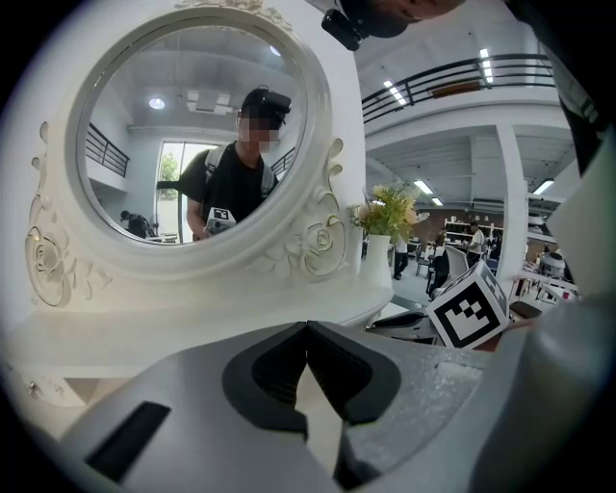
**Which is at less depth: the spot at pixel (x=291, y=288) or the spot at pixel (x=297, y=301)?**
spot at pixel (x=297, y=301)

**How long would a straight line from the spot at pixel (x=375, y=221) to the spot at pixel (x=297, y=301) be, in millimetres? Digits only.**
244

**Quick sanity check: the spot at pixel (x=377, y=154) more than 4000 mm out from the camera? True or false?**
False.

**Between the spot at pixel (x=395, y=179) and the spot at pixel (x=377, y=154), what's the distance, in millimetres? Digits only.**
1397

**the depth at the spot at pixel (x=301, y=246), in millimetres? Digits only.**
269

**I need the actual distance from the spot at pixel (x=301, y=246) to the spot at pixel (x=267, y=317), not the on-screen one. [millimetres] Digits only.**
137

